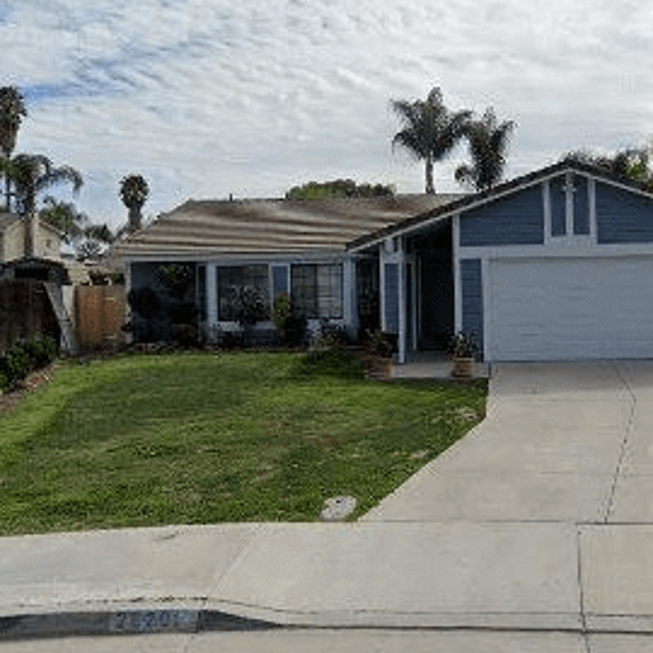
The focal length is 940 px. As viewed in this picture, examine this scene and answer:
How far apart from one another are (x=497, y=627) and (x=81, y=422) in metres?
9.21

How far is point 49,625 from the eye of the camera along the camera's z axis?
251 inches

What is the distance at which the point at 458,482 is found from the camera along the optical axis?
9.16m

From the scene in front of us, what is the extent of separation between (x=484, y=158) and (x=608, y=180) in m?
20.8

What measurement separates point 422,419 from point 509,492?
4065 mm

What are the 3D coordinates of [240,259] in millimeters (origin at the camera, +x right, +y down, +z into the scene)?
(-2092, -1730, 24552)

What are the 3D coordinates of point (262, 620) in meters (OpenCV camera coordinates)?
(-0.37, 1.83, 6.16)

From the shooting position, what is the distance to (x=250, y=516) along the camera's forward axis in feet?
27.4

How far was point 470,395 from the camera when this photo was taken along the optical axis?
1485cm

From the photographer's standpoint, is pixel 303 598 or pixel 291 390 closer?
pixel 303 598

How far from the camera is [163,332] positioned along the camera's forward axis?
25185mm

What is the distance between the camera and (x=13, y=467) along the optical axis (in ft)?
36.1

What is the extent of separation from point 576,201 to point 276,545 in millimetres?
12920

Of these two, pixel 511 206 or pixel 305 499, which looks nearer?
pixel 305 499

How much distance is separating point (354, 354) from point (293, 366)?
1.97 meters

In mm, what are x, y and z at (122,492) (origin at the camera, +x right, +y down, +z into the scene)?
(-1902, 1568, 9546)

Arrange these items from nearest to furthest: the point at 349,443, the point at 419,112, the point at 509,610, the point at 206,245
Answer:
the point at 509,610, the point at 349,443, the point at 206,245, the point at 419,112

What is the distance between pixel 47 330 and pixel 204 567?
18.5m

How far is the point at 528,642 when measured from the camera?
5.60 m

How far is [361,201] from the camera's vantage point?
28.8 meters

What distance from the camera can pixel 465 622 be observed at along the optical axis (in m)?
5.90

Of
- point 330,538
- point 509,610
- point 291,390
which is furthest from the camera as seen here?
point 291,390

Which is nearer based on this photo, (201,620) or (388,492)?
(201,620)
